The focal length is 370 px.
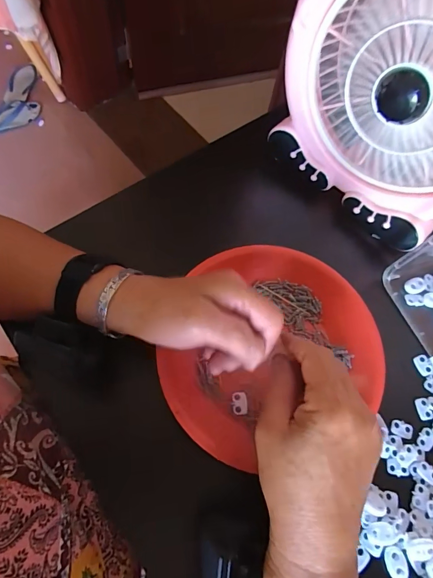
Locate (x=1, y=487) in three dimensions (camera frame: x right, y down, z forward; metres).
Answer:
(-0.130, 0.120, 0.224)

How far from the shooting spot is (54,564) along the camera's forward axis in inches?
8.72

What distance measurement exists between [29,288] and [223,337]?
158 millimetres

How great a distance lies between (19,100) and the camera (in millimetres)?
1352

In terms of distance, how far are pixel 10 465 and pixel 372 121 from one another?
0.394 m

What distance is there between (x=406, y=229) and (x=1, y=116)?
148.5cm

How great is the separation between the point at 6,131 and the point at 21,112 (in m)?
0.087

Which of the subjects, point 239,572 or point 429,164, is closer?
point 239,572

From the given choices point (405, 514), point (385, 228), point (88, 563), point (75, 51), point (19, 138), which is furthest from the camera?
point (19, 138)

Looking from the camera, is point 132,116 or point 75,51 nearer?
point 75,51

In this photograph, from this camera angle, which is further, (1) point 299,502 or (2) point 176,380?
(2) point 176,380

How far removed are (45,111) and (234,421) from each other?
59.02 inches

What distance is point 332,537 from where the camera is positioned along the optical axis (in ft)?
0.708

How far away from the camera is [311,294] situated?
14.39 inches

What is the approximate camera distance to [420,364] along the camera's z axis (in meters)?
0.359

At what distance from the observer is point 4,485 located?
227mm

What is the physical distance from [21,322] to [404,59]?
1.227 ft

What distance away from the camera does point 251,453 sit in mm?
300

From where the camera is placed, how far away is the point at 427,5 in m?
0.274

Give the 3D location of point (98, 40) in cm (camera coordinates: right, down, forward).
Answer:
(-38.6, -81.1, 117.9)

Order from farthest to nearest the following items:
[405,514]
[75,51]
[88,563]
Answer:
1. [75,51]
2. [405,514]
3. [88,563]

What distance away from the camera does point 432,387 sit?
0.350m

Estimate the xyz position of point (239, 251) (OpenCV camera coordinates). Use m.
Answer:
(0.022, -0.037, 0.359)
